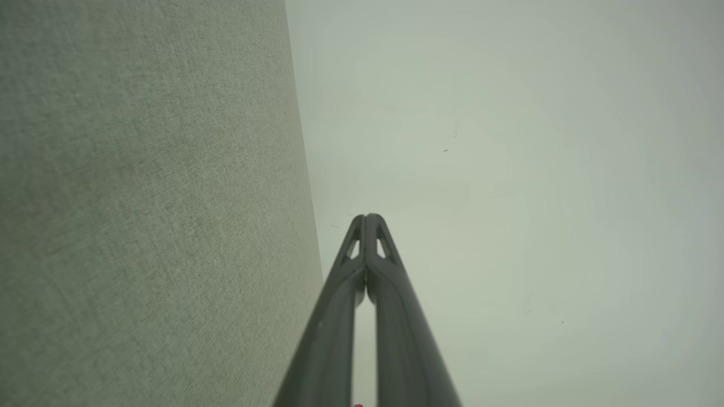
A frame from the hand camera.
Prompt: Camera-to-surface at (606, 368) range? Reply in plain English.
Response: Around 50.4 centimetres.

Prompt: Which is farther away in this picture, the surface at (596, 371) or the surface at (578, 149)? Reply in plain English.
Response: Looks like the surface at (596, 371).

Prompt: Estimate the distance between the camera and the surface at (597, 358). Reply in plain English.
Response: Maybe 49.6 centimetres.

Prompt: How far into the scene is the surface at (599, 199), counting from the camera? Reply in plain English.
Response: The surface at (599, 199) sits about 40.4 centimetres away.

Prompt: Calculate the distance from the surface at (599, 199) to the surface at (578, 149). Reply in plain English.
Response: About 9.1 centimetres, straight-line.

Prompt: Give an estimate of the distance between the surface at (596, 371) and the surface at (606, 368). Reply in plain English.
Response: About 2.1 centimetres, straight-line.

